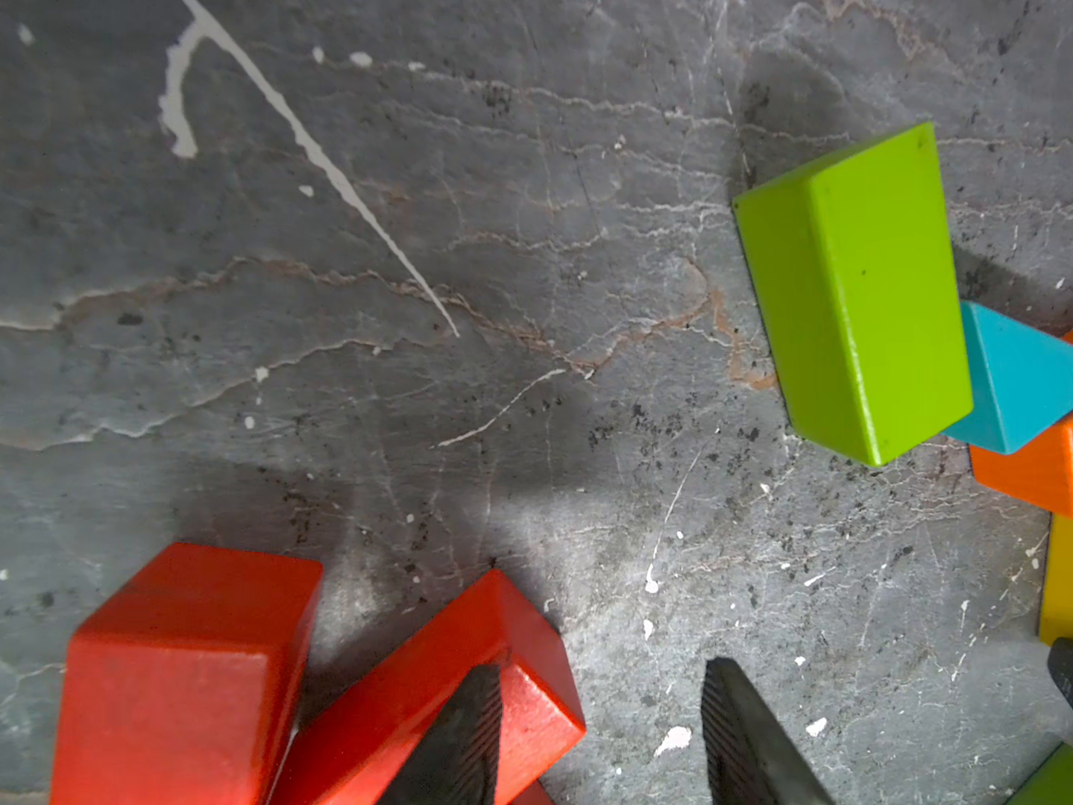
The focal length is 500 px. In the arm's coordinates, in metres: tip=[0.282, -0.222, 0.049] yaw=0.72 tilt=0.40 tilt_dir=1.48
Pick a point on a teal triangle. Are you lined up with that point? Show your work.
Teal triangle: at (1033, 374)
Going straight down, the gripper lands at: (561, 597)
Gap right in the picture: about 0.107 m
Gap up in the picture: about 0.054 m
Picture right, in the arm's axes = (cos(yaw), sin(yaw)) = (cos(0.72), sin(0.72)) = (0.752, 0.659)
Picture up, in the arm's axes = (-sin(yaw), cos(yaw)) = (-0.659, 0.752)
Move = gap right * picture right + gap up * picture up = 0.107 * (0.752, 0.659) + 0.054 * (-0.659, 0.752) = (0.045, 0.111) m
Target = tip + move = (0.282, -0.222) + (0.045, 0.111) = (0.327, -0.111) m
Length of the move = sqrt(0.045^2 + 0.111^2) = 0.120 m
Lined up (within 0.02 m)? 0.120 >= 0.02, so no
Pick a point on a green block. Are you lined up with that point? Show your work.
Green block: at (844, 232)
Going straight down, the gripper lands at: (561, 597)
Gap right in the picture: about 0.050 m
Gap up in the picture: about 0.081 m
Picture right, in the arm's axes = (cos(yaw), sin(yaw)) = (cos(0.72), sin(0.72)) = (0.752, 0.659)
Picture up, in the arm's axes = (-sin(yaw), cos(yaw)) = (-0.659, 0.752)
Move = gap right * picture right + gap up * picture up = 0.050 * (0.752, 0.659) + 0.081 * (-0.659, 0.752) = (-0.016, 0.094) m
Target = tip + move = (0.282, -0.222) + (-0.016, 0.094) = (0.266, -0.128) m
Length of the move = sqrt((-0.016)^2 + 0.094^2) = 0.095 m
Lined up (within 0.02 m)? 0.095 >= 0.02, so no
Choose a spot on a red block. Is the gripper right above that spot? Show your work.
Red block: at (188, 654)
Going straight down, the gripper lands at: (561, 597)
Gap right in the picture: about -0.067 m
Gap up in the picture: about 0.018 m, ignoring height (the point only appears below the landing spot because of the viewpoint)
Picture right, in the arm's axes = (cos(yaw), sin(yaw)) = (cos(0.72), sin(0.72)) = (0.752, 0.659)
Picture up, in the arm's axes = (-sin(yaw), cos(yaw)) = (-0.659, 0.752)
Move = gap right * picture right + gap up * picture up = -0.067 * (0.752, 0.659) + 0.018 * (-0.659, 0.752) = (-0.062, -0.031) m
Target = tip + move = (0.282, -0.222) + (-0.062, -0.031) = (0.220, -0.253) m
Length of the move = sqrt((-0.062)^2 + (-0.031)^2) = 0.069 m
Lined up (within 0.02 m)? 0.069 >= 0.02, so no
